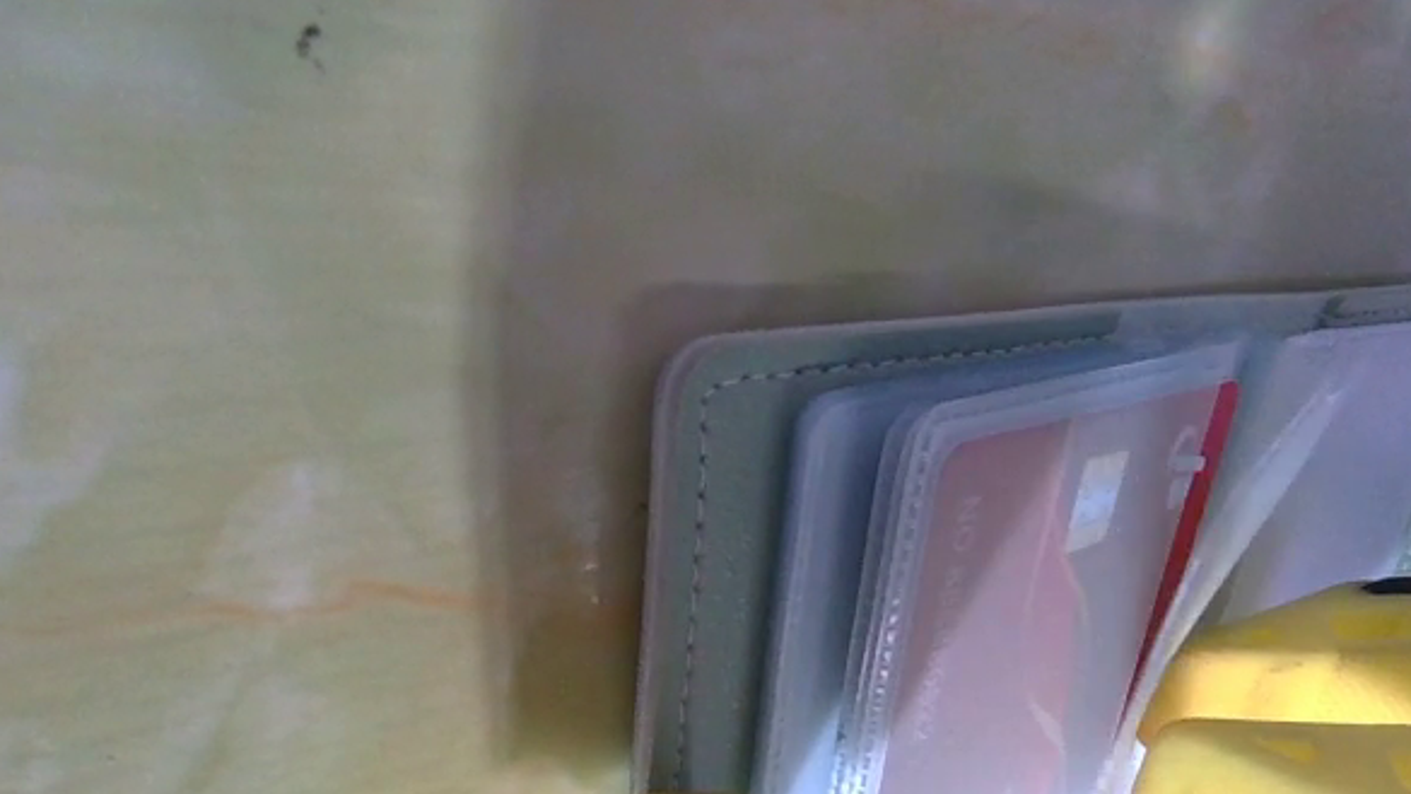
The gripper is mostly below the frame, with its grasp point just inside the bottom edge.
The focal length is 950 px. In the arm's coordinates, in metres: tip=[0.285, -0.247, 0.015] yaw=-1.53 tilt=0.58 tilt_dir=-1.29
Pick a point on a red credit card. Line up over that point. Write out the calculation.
Red credit card: at (1035, 611)
Where the gripper would land: (683, 785)
Offset right in the image ≈ 0.041 m
Offset up in the image ≈ 0.012 m
Image right, in the arm's axes = (cos(yaw), sin(yaw)) = (cos(-1.53), sin(-1.53)) = (0.041, -0.999)
Image up, in the arm's axes = (-sin(yaw), cos(yaw)) = (0.999, 0.041)
Move = offset right × image right + offset up × image up = 0.041 × (0.041, -0.999) + 0.012 × (0.999, 0.041) = (0.014, -0.040) m
New position = tip + move = (0.285, -0.247) + (0.014, -0.040) = (0.299, -0.287) m
Length of the move = √(0.014² + (-0.040)²) = 0.042 m
Lined up already (within 0.02 m)? 0.042 ≥ 0.02, so no
